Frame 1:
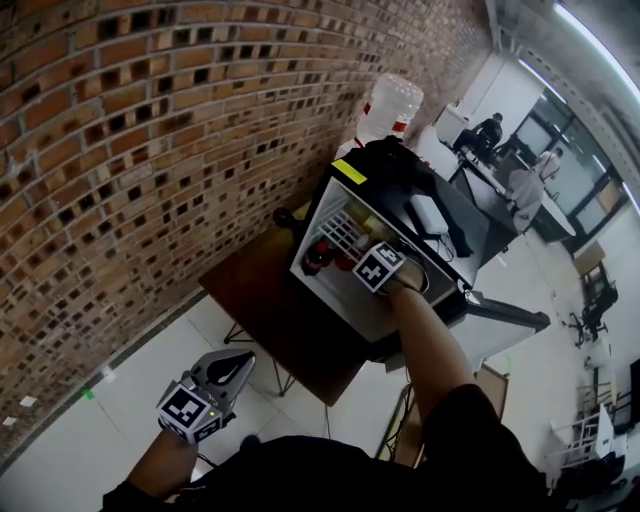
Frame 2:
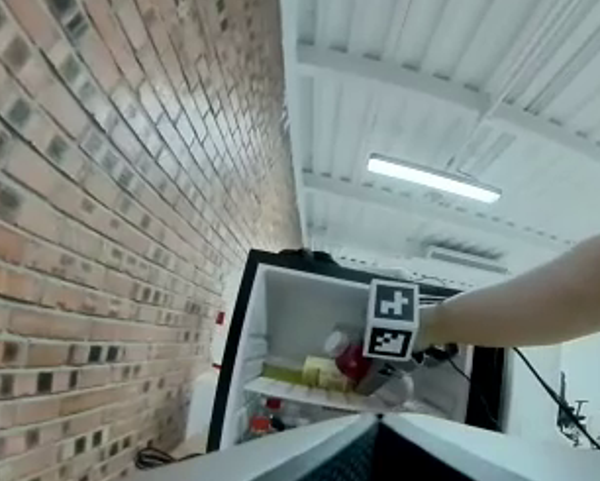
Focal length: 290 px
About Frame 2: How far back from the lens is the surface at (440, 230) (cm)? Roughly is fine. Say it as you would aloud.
three hundred ninety-six centimetres
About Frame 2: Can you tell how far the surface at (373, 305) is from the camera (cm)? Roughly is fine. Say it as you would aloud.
thirty-four centimetres
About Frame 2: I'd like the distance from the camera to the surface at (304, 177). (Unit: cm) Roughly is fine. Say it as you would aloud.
three hundred sixty centimetres
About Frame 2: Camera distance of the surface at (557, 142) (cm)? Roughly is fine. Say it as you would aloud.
one hundred sixty-three centimetres
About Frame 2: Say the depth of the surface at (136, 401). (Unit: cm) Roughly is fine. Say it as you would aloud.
eighty-five centimetres
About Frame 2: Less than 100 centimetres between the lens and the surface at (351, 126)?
no
